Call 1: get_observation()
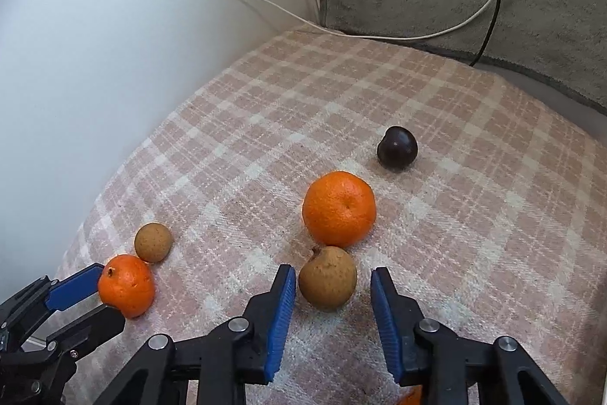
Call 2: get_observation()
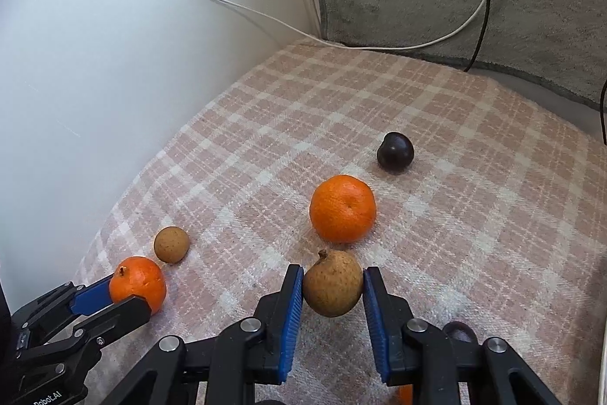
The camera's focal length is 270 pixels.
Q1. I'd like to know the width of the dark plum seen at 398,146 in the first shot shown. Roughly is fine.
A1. 0.02 meters

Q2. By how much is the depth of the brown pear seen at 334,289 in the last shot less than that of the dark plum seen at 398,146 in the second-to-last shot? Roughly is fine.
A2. 0.04 meters

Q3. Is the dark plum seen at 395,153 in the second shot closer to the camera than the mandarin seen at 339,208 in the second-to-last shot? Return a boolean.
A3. False

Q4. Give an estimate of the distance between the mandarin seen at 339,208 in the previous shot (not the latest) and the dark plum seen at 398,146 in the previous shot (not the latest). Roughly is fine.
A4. 0.06 meters

